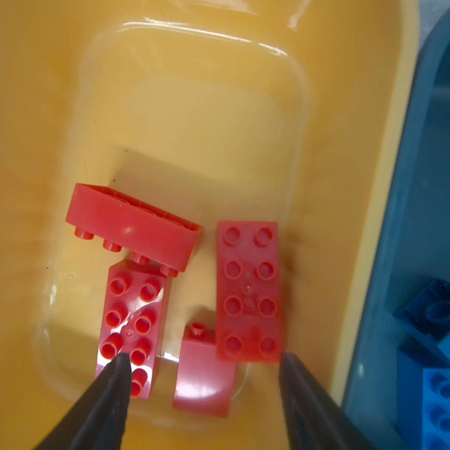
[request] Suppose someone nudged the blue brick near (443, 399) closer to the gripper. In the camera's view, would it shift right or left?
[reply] Left.
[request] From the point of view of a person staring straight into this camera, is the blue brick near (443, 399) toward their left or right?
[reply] Left.
